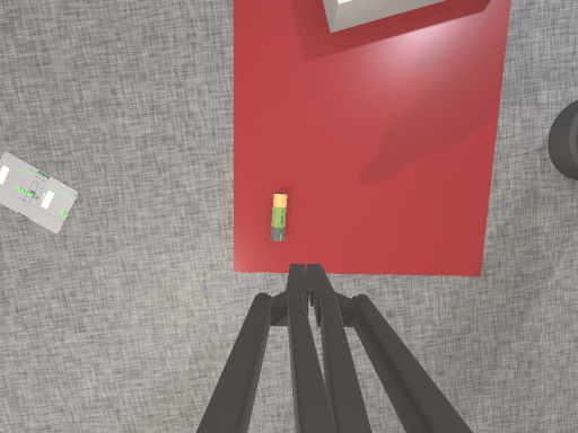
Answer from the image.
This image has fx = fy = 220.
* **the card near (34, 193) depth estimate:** 0.241 m
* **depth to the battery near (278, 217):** 0.232 m
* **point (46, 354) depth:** 0.260 m
